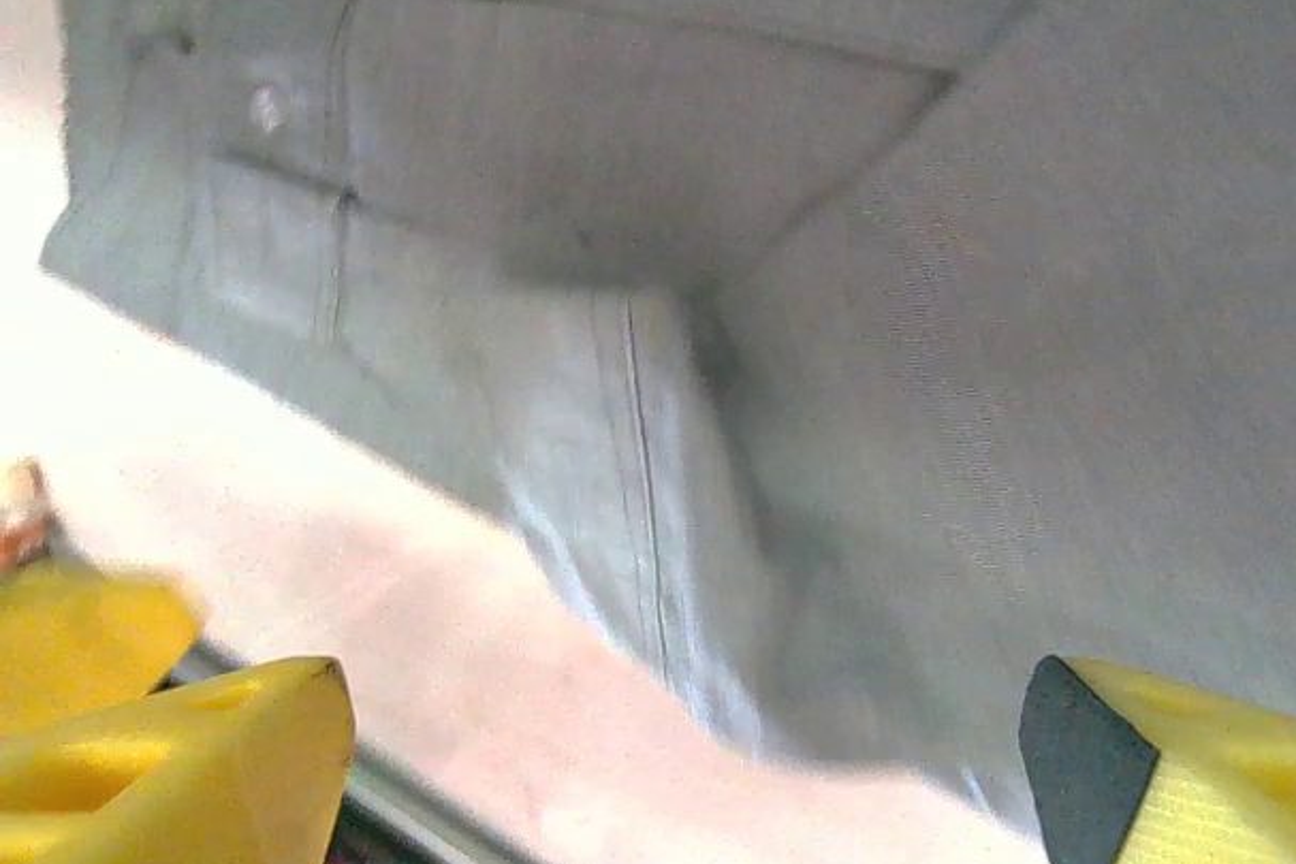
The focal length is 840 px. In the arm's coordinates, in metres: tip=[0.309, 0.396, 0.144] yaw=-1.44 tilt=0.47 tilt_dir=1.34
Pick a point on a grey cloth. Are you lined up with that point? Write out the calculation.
Grey cloth: pixel (861, 267)
Going straight down, the gripper lands at: (905, 410)
Gap right in the image ≈ -0.013 m
Gap up in the image ≈ 0.032 m
Image right, in the arm's axes = (cos(yaw), sin(yaw)) = (cos(-1.44), sin(-1.44)) = (0.130, -0.991)
Image up, in the arm's axes = (-sin(yaw), cos(yaw)) = (0.991, 0.130)
Move = gap right * image right + gap up * image up = -0.013 * (0.130, -0.991) + 0.032 * (0.991, 0.130) = (0.030, 0.017) m
New position = tip + move = (0.309, 0.396) + (0.030, 0.017) = (0.339, 0.413) m
Distance to move = sqrt(0.030^2 + 0.017^2) = 0.034 m
Lined up (within 0.02 m)? 0.034 >= 0.02, so no
